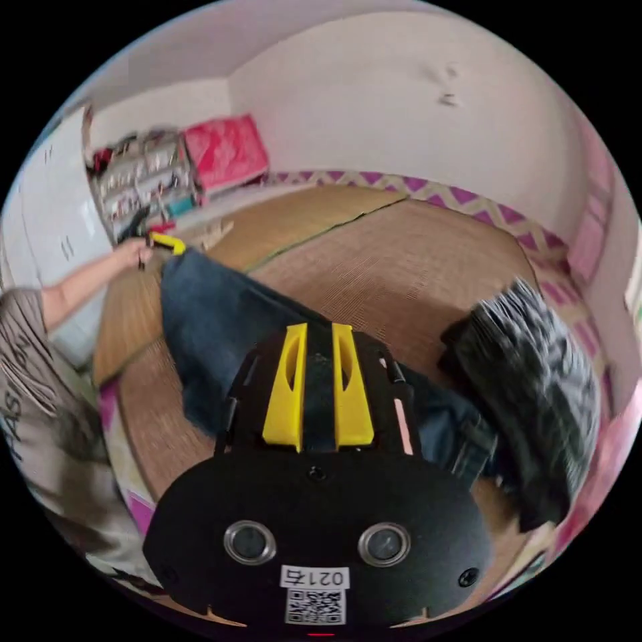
the spot at (156, 376) depth beyond the spot at (174, 443): 92 millimetres.
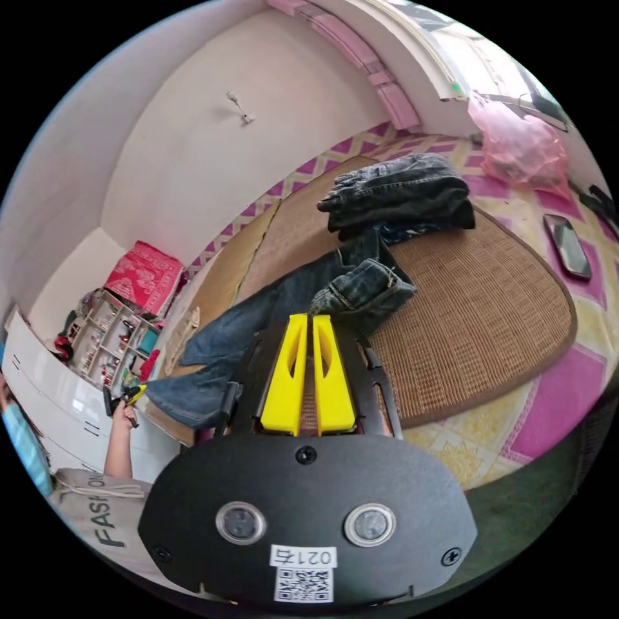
the spot at (396, 348) depth beyond the spot at (461, 400): 109 millimetres.
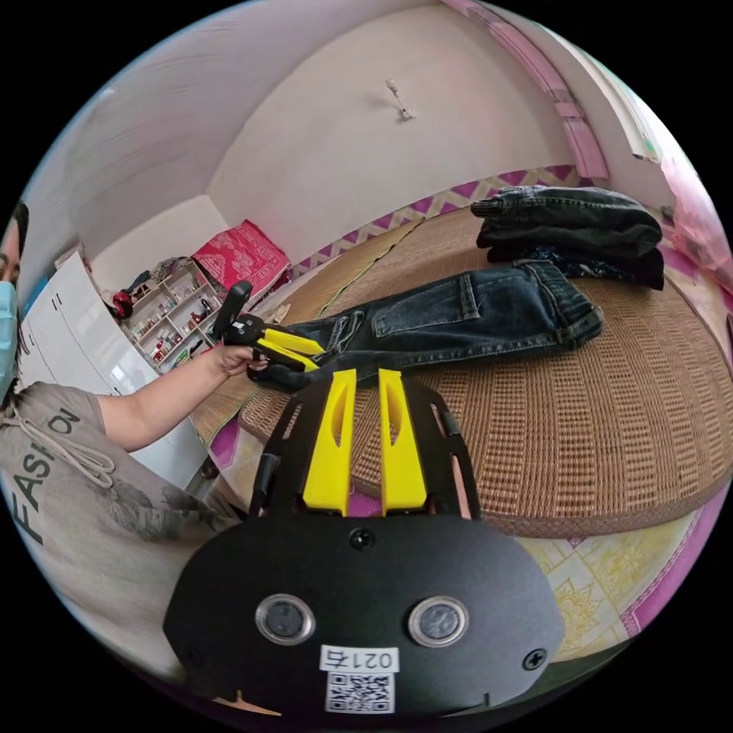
the spot at (359, 232) depth beyond the spot at (417, 309): 1606 millimetres.
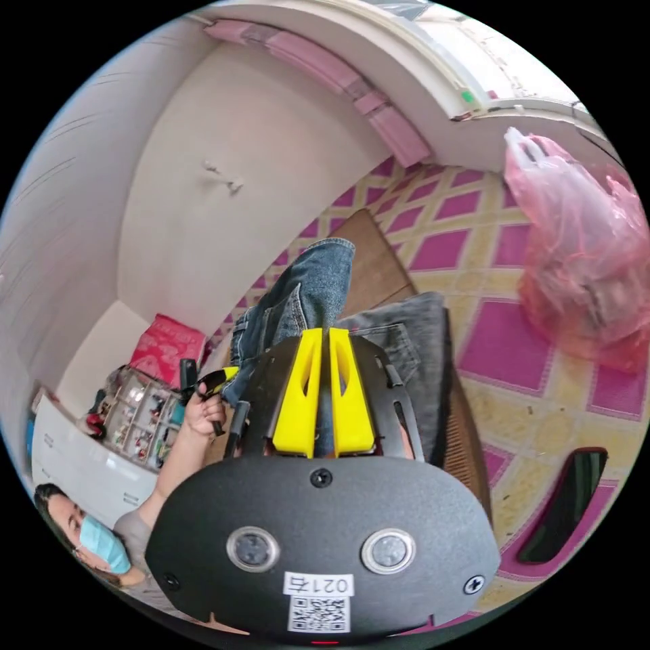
the spot at (164, 289) depth beyond the spot at (317, 208): 650 millimetres.
